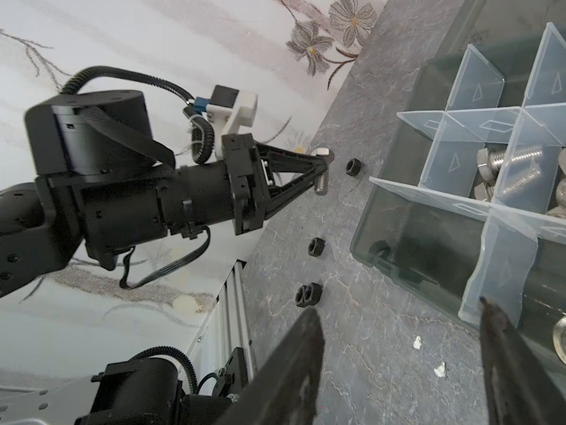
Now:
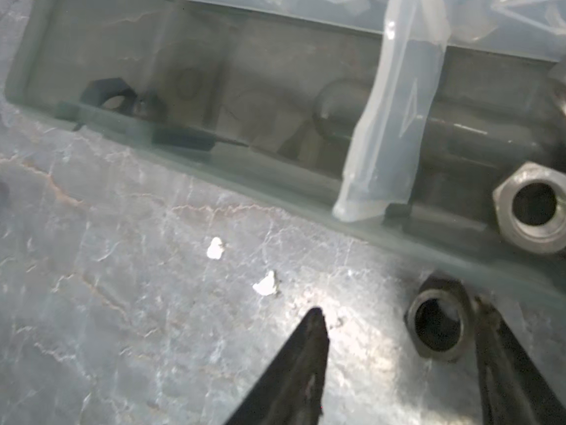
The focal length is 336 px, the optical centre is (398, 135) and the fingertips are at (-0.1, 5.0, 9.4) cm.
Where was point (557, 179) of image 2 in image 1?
out of view
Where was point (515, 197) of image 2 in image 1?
out of view
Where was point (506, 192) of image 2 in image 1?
[558, 329]
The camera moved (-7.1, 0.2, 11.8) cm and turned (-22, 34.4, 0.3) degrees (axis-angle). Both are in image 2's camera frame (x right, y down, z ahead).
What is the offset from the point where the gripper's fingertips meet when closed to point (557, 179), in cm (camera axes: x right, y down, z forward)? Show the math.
Same point in image 1: out of view, so can't triangulate
Depth: about 9.6 cm
Right of the camera = (x - centre x) * depth / focal length = (557 - 398) * 9.6 / 336 = 4.5 cm
Down from the camera = (y - centre y) * depth / focal length = (179 - 135) * 9.6 / 336 = 1.3 cm
From the fingertips = (right, down, depth) - fingertips = (4.5, 1.3, 9.6) - (-0.1, 5.0, 9.4) = (4.6, -3.7, 0.2) cm
Would closing now pinch that exact spot? no
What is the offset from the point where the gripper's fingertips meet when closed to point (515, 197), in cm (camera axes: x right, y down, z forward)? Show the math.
Same point in image 1: out of view, so can't triangulate
Depth: about 10.7 cm
Right of the camera: about 3.7 cm
Down from the camera: about 1.8 cm
From the fingertips = (right, down, depth) - fingertips = (3.7, 1.8, 10.7) - (-0.1, 5.0, 9.4) = (3.8, -3.2, 1.3) cm
Would closing now pinch that exact spot? no
